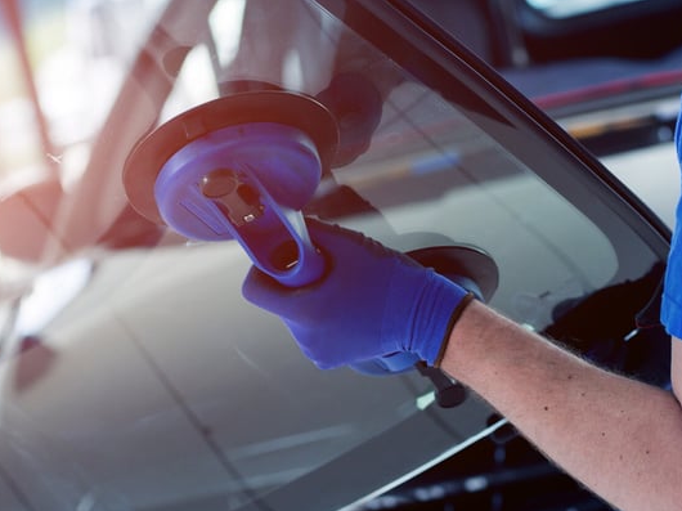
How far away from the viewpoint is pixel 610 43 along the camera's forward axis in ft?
9.89

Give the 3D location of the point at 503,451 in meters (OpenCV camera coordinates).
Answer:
(0.26, 0.31, 1.79)

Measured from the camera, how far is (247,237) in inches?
35.8

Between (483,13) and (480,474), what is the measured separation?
1581mm

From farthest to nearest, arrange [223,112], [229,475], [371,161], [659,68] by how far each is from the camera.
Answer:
[659,68] > [229,475] > [371,161] > [223,112]

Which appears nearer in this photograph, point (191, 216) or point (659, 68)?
point (191, 216)

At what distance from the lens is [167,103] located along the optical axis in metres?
1.03

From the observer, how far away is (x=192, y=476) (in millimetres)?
1395

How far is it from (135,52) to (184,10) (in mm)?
510

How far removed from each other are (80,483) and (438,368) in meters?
0.52

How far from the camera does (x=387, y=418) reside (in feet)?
4.13

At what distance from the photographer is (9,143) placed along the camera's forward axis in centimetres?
219

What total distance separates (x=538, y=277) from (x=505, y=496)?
77 cm

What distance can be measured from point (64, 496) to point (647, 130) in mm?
1329

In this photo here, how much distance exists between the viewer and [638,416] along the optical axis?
37.0 inches

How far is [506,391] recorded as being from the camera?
0.97 meters

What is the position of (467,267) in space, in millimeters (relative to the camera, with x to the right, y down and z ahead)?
(122, 11, 1079)

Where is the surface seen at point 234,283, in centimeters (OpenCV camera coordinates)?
(-12, 3, 120)

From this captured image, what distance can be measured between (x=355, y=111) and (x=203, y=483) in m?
0.61

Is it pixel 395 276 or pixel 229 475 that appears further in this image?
pixel 229 475

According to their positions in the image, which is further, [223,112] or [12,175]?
[12,175]

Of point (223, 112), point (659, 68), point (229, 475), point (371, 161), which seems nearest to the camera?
point (223, 112)

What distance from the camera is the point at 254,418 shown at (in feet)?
4.70
